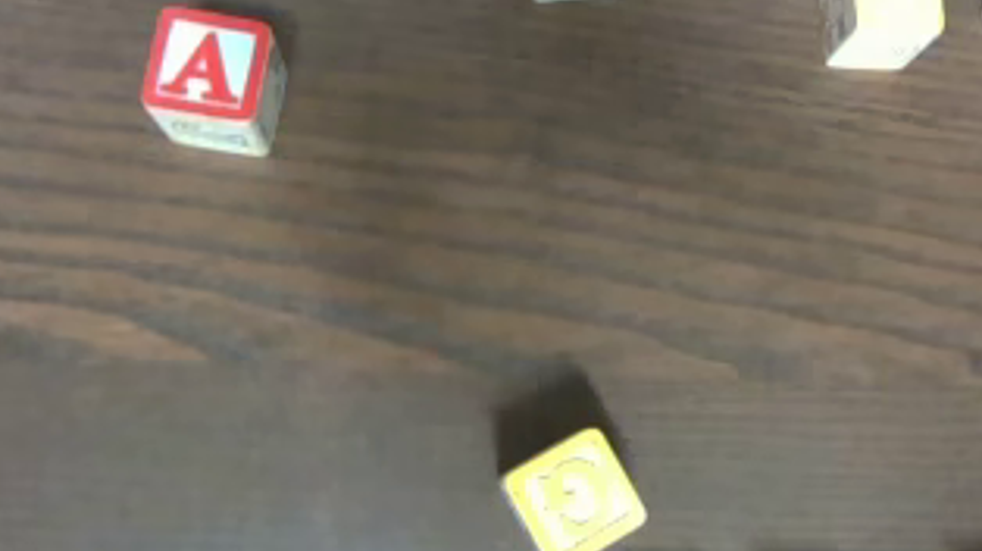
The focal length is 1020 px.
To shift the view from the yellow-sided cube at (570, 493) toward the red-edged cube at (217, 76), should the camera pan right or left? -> left
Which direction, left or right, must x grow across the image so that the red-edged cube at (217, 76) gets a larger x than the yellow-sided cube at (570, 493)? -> left
